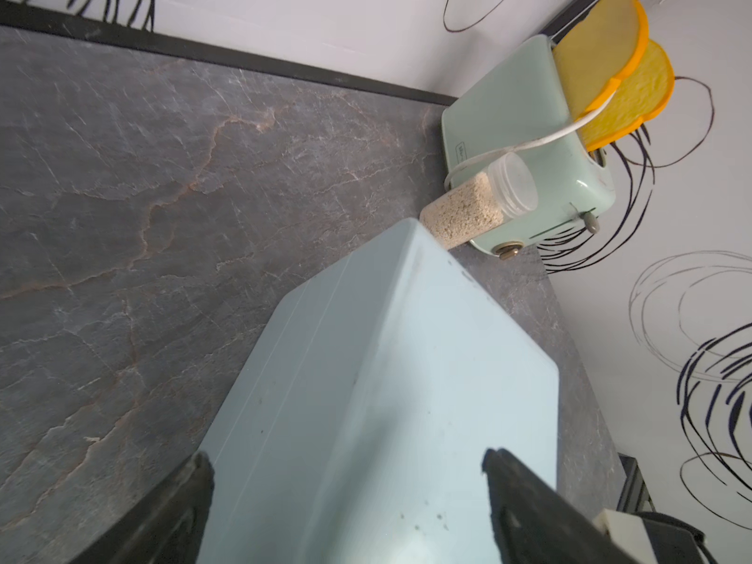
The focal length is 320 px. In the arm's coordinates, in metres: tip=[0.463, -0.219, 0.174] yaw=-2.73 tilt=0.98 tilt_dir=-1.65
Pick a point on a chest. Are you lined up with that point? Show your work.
Chest: pixel (388, 390)
Going straight down, the gripper lands at: (347, 463)
Error right in the picture ≈ 0.018 m
Error up in the picture ≈ 0.021 m
Picture right, in the arm's axes = (cos(yaw), sin(yaw)) = (cos(-2.73), sin(-2.73)) = (-0.916, -0.400)
Picture up, in the arm's axes = (-sin(yaw), cos(yaw)) = (0.400, -0.916)
Move = error right · picture right + error up · picture up = 0.018 · (-0.916, -0.400) + 0.021 · (0.400, -0.916) = (-0.008, -0.026) m
New position = tip + move = (0.463, -0.219) + (-0.008, -0.026) = (0.455, -0.245) m
Distance to move = √((-0.008)² + (-0.026)²) = 0.027 m
Lined up (within 0.02 m)? 0.027 ≥ 0.02, so no
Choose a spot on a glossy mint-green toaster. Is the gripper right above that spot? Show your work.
Glossy mint-green toaster: pixel (520, 122)
Going straight down, the gripper lands at: (347, 463)
Error right in the picture ≈ 0.278 m
Error up in the picture ≈ 0.317 m
Picture right, in the arm's axes = (cos(yaw), sin(yaw)) = (cos(-2.73), sin(-2.73)) = (-0.916, -0.400)
Picture up, in the arm's axes = (-sin(yaw), cos(yaw)) = (0.400, -0.916)
Move = error right · picture right + error up · picture up = 0.278 · (-0.916, -0.400) + 0.317 · (0.400, -0.916) = (-0.128, -0.402) m
New position = tip + move = (0.463, -0.219) + (-0.128, -0.402) = (0.335, -0.621) m
Distance to move = √((-0.128)² + (-0.402)²) = 0.422 m
Lined up (within 0.02 m)? 0.422 ≥ 0.02, so no
